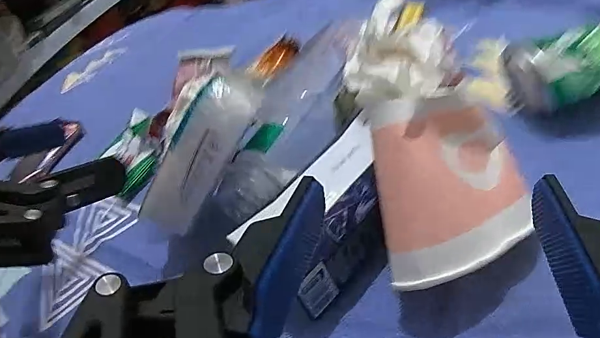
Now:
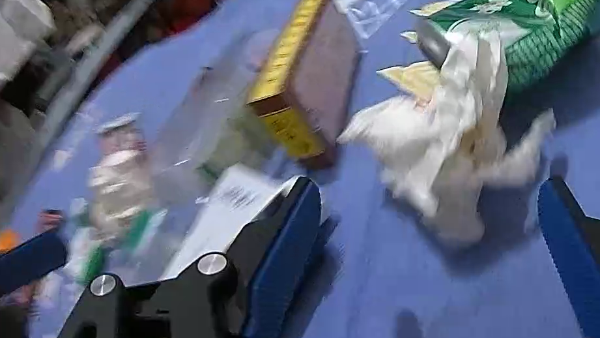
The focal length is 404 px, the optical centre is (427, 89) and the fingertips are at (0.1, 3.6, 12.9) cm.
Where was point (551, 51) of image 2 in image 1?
[589, 89]
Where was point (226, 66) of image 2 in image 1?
[312, 41]
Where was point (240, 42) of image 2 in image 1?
[328, 25]
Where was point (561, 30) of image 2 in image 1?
out of view
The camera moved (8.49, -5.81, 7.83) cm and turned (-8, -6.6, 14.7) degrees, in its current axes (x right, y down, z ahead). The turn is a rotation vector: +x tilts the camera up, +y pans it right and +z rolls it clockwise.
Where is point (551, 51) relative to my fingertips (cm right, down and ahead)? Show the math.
In image 1: (589, 89)
Lens distortion: too large to triangulate
Depth ≈ 17.3 cm
Right of the camera ≈ 5.5 cm
Down from the camera ≈ -1.6 cm
From the fingertips = (right, down, depth) − fingertips = (5.5, -1.6, 17.3) − (0.1, 3.6, 12.9) = (5.4, -5.2, 4.4) cm
Would closing now pinch that exact spot? no
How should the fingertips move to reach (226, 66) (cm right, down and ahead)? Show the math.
In image 1: (312, 41)
Lens distortion: too large to triangulate
Depth ≈ 24.6 cm
Right of the camera ≈ -13.5 cm
Down from the camera ≈ -1.5 cm
From the fingertips = (right, down, depth) − fingertips = (-13.5, -1.5, 24.6) − (0.1, 3.6, 12.9) = (-13.6, -5.1, 11.7) cm
Would closing now pinch that exact spot? no
